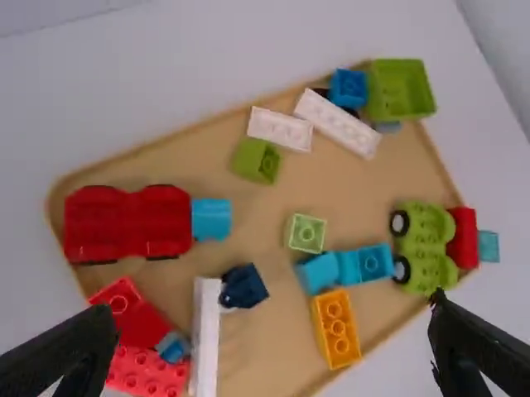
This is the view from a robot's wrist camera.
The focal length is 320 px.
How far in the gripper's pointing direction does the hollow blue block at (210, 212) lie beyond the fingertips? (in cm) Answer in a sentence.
That'd be 16.5 cm.
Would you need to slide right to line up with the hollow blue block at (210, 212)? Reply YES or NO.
NO.
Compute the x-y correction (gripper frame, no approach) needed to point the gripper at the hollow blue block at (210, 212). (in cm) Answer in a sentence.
It's 5.1 cm to the left and 5.3 cm down in the gripper's frame.
